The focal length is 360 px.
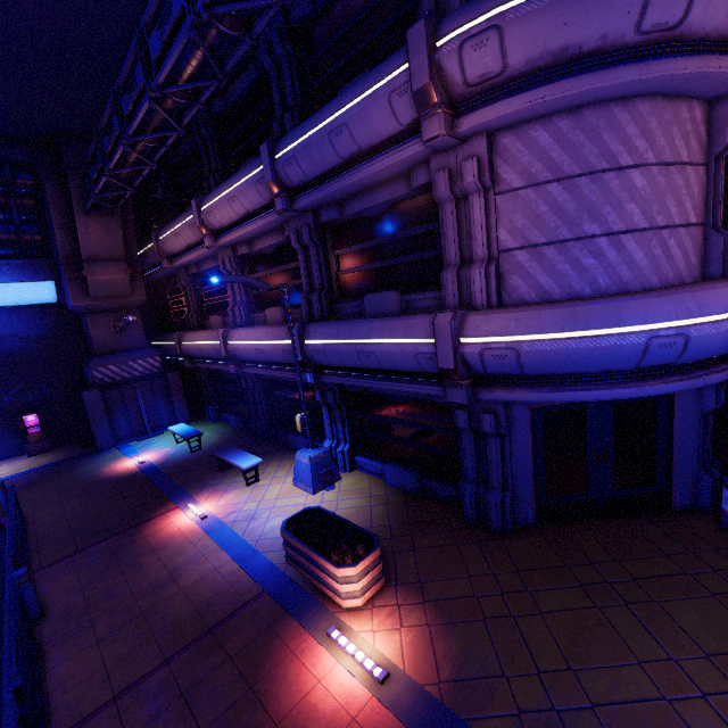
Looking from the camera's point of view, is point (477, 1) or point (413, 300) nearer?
point (477, 1)

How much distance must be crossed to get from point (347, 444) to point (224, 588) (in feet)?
16.4

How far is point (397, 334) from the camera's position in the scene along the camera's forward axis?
298 inches

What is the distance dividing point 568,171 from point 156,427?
62.5 ft

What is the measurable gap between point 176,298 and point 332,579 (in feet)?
59.1

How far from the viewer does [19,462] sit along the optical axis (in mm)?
16250

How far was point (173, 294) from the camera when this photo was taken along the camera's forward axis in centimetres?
2012

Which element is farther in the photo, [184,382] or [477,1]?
[184,382]

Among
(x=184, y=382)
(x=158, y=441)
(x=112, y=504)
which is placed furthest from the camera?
(x=184, y=382)

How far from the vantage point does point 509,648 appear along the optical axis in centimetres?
524

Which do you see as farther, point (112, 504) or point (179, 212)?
point (179, 212)

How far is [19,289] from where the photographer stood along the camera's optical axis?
16.5 metres

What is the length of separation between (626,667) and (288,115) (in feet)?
41.5

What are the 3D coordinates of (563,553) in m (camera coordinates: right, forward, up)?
(3.77, 6.88, -3.58)

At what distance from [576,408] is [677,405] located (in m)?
1.91

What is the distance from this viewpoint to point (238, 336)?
12883 mm

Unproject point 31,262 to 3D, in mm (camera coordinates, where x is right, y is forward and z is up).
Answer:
(-15025, 16438, 4597)

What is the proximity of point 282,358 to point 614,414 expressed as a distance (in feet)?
28.2

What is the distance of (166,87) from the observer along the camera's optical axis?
756 cm

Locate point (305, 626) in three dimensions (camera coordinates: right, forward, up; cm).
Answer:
(-97, 603, -434)

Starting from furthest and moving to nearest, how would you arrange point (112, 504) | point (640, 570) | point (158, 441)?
point (158, 441) > point (112, 504) > point (640, 570)

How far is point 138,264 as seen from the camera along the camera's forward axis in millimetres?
17516

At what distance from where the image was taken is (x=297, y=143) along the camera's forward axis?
8.45 m
